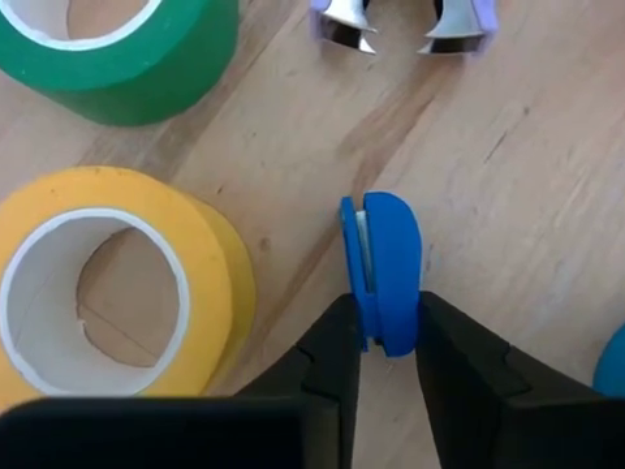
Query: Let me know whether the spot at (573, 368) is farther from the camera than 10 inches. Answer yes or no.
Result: No.
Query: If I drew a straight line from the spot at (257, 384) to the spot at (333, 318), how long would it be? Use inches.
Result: The distance is about 1.1 inches.
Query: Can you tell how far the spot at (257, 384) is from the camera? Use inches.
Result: That's 2.4 inches.
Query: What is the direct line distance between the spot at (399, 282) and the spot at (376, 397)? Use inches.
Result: I get 1.4 inches.
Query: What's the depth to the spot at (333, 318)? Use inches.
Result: Estimated at 3.4 inches.
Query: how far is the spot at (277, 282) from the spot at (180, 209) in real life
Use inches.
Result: My estimate is 1.3 inches.
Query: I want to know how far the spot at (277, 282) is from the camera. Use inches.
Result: The camera is 4.6 inches from the spot at (277, 282).
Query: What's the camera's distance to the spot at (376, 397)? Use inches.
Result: About 4.4 inches.
